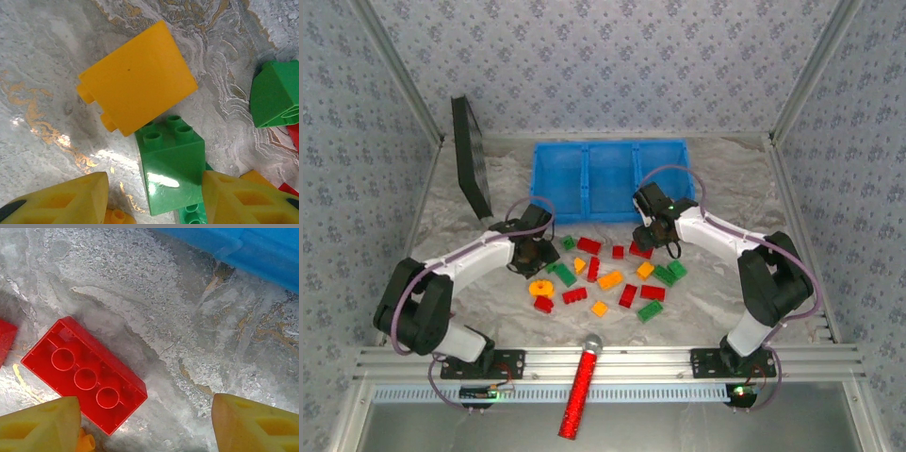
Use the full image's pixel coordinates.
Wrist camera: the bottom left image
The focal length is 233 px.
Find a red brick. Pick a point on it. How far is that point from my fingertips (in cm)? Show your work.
Where the fingertips would meet: pixel (146, 406), depth ~ 9.3 cm
Red brick: pixel (84, 375), depth ~ 13.0 cm
Forward = object depth - fingertip depth = 13.0 - 9.3 = 3.7 cm
Right of the fingertips ~ -3.5 cm
Down from the fingertips ~ -0.4 cm
Distance = sqrt(forward**2 + right**2 + down**2) = sqrt(3.7**2 + (-3.5)**2 + (-0.4)**2) = 5.1 cm
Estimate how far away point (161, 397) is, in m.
0.153
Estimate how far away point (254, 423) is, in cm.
6.7
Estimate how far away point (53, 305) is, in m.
0.142
